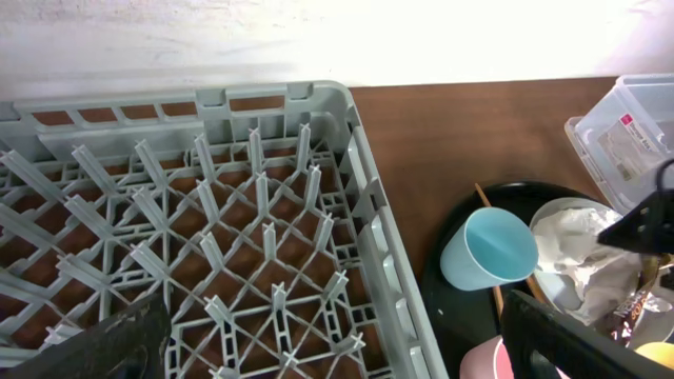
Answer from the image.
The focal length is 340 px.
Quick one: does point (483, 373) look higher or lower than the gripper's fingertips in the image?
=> lower
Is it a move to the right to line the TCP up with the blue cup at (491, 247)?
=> yes
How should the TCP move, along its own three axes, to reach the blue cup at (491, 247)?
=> 165 mm right / 144 mm down / 232 mm forward
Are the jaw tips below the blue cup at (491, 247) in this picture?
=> yes
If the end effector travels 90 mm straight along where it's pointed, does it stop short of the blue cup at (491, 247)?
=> yes
